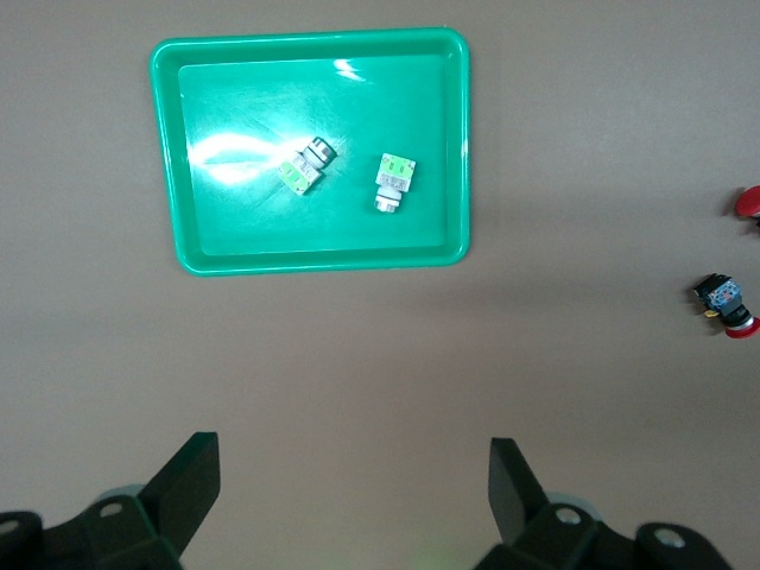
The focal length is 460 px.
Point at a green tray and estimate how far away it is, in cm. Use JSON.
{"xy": [241, 101], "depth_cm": 51.1}
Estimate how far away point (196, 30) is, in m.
0.492
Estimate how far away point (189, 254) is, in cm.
53.4
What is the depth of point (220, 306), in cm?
56.6
